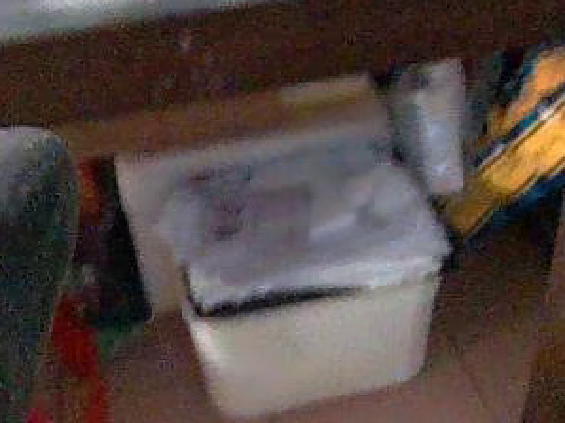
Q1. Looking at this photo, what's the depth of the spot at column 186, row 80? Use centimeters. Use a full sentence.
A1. In this image, the depth of the spot at column 186, row 80 is roughly 47.6 cm.

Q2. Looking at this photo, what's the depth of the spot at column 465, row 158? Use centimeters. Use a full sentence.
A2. In this image, the depth of the spot at column 465, row 158 is roughly 103.4 cm.

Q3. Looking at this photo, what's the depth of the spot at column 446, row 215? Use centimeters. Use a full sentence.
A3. In this image, the depth of the spot at column 446, row 215 is roughly 110.0 cm.

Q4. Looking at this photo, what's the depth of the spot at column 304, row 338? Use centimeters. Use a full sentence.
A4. In this image, the depth of the spot at column 304, row 338 is roughly 97.9 cm.

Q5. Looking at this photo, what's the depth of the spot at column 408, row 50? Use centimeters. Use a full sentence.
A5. In this image, the depth of the spot at column 408, row 50 is roughly 49.7 cm.

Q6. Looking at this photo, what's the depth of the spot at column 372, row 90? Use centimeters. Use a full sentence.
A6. In this image, the depth of the spot at column 372, row 90 is roughly 109.5 cm.

